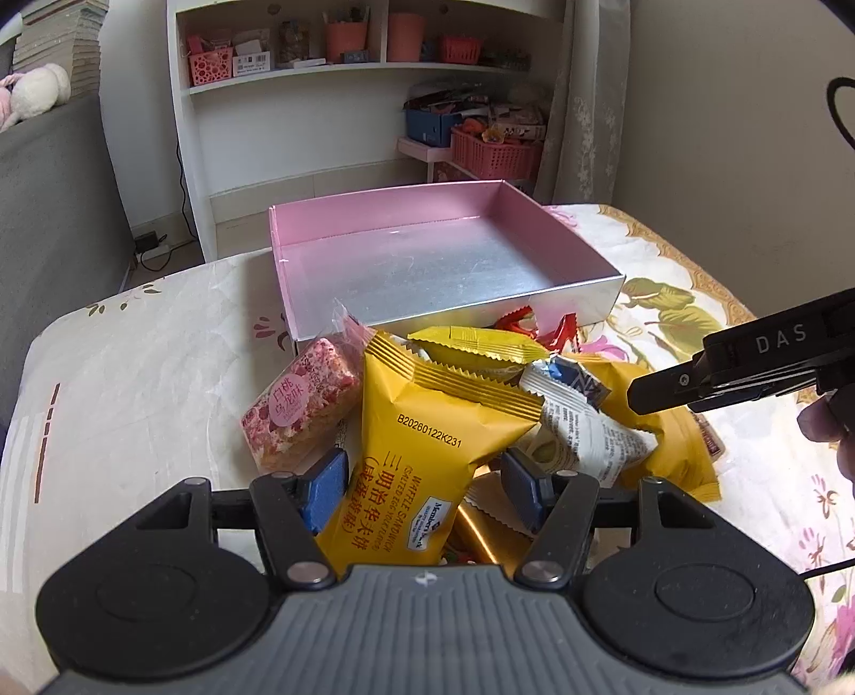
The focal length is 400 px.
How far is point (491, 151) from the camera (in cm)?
87.4
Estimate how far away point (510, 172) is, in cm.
94.8
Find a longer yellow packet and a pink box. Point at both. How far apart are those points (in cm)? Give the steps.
Longer yellow packet: pixel (491, 353), depth ≈ 17.9 cm
Pink box: pixel (411, 259), depth ≈ 34.9 cm
Offset in the image plane ≈ 9.8 cm
Depth offset = 34.9 - 17.9 = 17.0 cm
Straight-line distance = √(offset in the image plane² + depth offset²) = √(9.8² + 17.0²) = 19.6 cm
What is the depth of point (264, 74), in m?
0.687
